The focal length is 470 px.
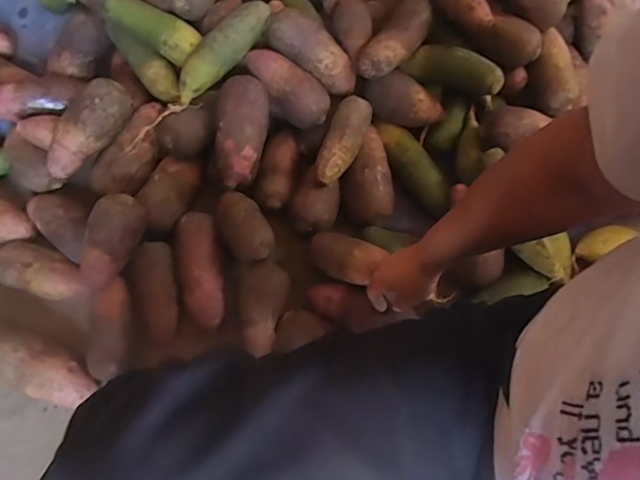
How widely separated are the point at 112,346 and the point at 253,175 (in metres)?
0.326

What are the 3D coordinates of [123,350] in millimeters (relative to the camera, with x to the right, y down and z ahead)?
(-282, 159, 678)

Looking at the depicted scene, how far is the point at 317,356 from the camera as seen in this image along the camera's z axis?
1.035ft

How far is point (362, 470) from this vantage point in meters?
0.285

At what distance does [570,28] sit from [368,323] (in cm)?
64.6

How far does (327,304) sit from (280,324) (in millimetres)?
74

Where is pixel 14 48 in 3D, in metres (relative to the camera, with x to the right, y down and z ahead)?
(-0.550, -0.346, 0.850)

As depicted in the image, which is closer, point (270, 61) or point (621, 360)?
point (621, 360)

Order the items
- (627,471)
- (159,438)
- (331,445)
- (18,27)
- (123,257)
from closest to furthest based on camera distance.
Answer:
(627,471)
(159,438)
(331,445)
(123,257)
(18,27)

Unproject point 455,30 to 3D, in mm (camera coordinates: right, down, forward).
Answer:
(217, -335, 753)

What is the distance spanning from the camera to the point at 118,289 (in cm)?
70.3

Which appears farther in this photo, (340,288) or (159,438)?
(340,288)

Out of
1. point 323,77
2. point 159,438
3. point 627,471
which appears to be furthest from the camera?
point 323,77

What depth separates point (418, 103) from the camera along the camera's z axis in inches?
29.65

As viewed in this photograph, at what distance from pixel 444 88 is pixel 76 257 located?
63.7 centimetres

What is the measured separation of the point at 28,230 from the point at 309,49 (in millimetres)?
518

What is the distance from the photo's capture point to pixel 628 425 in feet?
0.636

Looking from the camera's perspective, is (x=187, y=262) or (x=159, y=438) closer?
(x=159, y=438)

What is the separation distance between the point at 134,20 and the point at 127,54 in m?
0.072

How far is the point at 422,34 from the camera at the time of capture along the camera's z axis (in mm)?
713

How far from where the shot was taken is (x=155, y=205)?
0.705m

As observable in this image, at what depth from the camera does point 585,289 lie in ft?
0.988

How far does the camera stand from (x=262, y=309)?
2.210 feet
